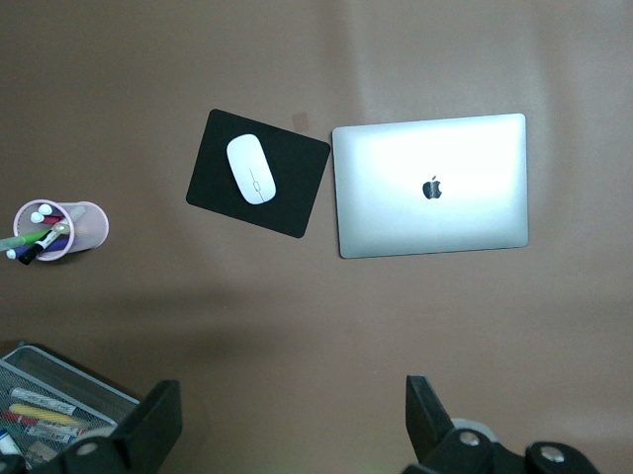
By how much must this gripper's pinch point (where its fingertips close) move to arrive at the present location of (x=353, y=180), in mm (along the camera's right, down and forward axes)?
(65, -160, 448)

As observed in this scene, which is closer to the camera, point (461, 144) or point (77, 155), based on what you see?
point (461, 144)

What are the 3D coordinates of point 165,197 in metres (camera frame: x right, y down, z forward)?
(-0.256, -0.072, 0.636)

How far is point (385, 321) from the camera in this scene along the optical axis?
2.094 feet

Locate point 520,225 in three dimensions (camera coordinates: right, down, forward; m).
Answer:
(0.320, -0.025, 0.606)

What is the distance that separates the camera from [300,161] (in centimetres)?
61.8

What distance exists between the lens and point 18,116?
2.081 ft

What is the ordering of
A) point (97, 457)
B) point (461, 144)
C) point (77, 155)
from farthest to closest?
1. point (77, 155)
2. point (461, 144)
3. point (97, 457)

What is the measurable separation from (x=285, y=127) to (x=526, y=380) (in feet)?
1.897

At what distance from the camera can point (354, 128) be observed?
604mm

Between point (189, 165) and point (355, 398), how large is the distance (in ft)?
1.582

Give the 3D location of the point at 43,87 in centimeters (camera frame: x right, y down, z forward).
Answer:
(-45.6, -25.5, 62.7)

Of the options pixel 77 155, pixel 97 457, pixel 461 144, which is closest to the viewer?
pixel 97 457

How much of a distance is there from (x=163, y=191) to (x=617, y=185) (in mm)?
727

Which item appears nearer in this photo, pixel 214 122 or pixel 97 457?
pixel 97 457

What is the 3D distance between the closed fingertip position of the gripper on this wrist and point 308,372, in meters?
0.517

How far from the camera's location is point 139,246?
0.648 meters

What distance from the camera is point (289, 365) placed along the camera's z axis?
0.655m

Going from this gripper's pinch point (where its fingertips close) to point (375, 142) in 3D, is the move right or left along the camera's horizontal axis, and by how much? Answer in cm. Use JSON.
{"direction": "right", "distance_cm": 9.8}

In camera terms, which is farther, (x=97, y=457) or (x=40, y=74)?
(x=40, y=74)

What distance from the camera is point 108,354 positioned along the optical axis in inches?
26.41

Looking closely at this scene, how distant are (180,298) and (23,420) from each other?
325 millimetres

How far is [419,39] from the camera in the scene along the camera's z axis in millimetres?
588

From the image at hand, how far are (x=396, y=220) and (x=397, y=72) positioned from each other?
232mm

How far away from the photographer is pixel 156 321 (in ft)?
2.165

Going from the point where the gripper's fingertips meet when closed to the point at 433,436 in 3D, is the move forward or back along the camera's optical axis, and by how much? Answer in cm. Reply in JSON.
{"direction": "back", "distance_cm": 5.1}

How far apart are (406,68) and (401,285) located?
0.345 metres
